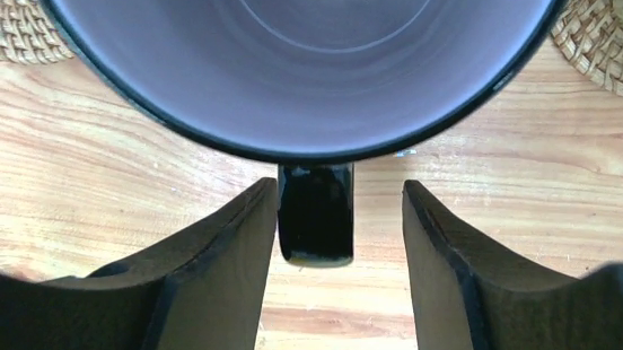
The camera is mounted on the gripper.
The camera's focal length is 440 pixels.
Question: Distance from the jaw tips to the tan coaster at pixel <600, 49> along the approach axis, in centimetres?
Answer: 4.5 cm

Question: Which side of the fingers is the tan coaster at pixel <600, 49> on, and how far over, in centimetres?
Answer: 9.5 cm to the right

